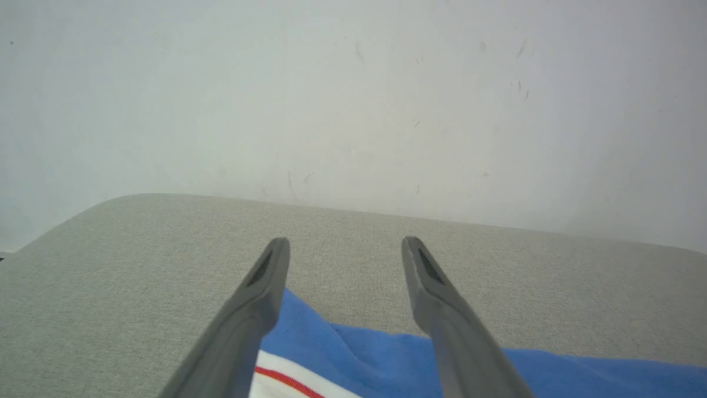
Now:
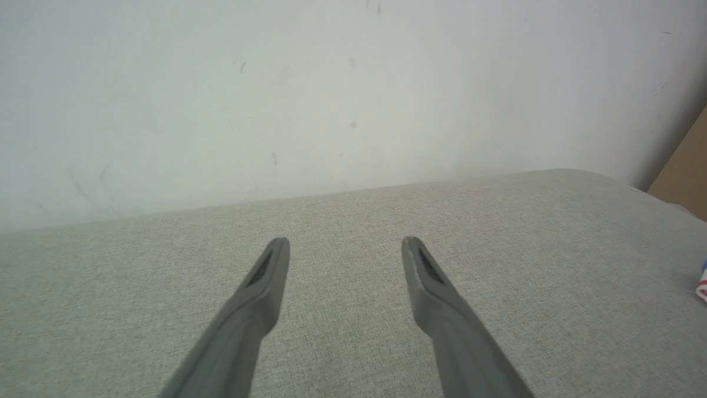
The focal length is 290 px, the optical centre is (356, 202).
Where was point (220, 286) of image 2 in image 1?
[398, 257]
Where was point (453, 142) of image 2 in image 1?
[572, 204]
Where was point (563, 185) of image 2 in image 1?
[673, 259]
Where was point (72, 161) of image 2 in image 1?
[292, 165]
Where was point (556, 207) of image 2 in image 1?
[659, 273]
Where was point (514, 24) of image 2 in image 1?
[647, 112]
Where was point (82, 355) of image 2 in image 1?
[333, 268]
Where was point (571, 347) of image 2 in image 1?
[637, 353]
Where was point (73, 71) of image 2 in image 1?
[315, 112]
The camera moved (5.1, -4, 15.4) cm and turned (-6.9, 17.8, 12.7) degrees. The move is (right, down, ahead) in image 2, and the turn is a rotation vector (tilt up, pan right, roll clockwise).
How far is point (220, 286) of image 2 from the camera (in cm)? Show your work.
Same point in image 1: (398, 257)
Lens distortion: small
Corrected for the turn = (398, 257) rotated by (6.9, -17.8, -12.7) degrees = (315, 221)
Shift in x = 315 - 220 = 95 px
Pixels from centre = 315 - 356 = -41 px
Depth = (focal length * move right - pixels from centre * move ahead) / shift = (290 * 5.1 - (-41) * 15.4) / 95 = (1479 - (-631.4)) / 95 = 2110.4 / 95 = 22.2 cm
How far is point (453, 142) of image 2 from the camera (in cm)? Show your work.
Same point in image 1: (572, 204)
Lens distortion: small
Corrected for the turn = (572, 204) rotated by (6.9, -17.8, -12.7) degrees = (450, 139)
Shift in x = 450 - 453 = -3 px, too small to triangulate
Depth by eye ~ 55.8 cm
